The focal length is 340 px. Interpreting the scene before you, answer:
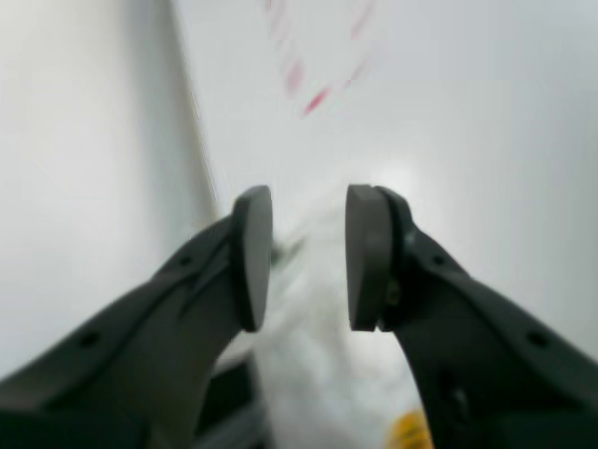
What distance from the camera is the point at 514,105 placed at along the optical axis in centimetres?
21.5

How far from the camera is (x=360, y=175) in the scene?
0.298 metres

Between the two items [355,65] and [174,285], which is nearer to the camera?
[174,285]

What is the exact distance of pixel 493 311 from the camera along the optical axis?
0.205 feet

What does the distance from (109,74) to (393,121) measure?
17.52 inches

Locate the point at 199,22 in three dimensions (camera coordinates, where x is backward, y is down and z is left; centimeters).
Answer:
(-44.7, -26.2, 12.9)

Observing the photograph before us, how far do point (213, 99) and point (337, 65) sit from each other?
0.639 feet

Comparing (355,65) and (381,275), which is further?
(355,65)

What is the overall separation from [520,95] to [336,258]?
19.2cm

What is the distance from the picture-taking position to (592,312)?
193mm

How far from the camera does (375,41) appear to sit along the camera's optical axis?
27.9 cm

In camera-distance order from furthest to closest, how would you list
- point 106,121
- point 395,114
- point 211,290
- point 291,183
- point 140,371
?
point 106,121
point 291,183
point 395,114
point 211,290
point 140,371

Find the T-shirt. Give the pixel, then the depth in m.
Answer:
(317, 348), 0.338 m

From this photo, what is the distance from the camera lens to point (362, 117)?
29.4 cm

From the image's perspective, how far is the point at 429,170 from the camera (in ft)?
0.841

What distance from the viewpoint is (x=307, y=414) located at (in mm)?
342

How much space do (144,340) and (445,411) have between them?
0.065 m

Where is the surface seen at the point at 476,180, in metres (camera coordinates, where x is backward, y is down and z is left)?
(-0.234, -0.031, -0.126)
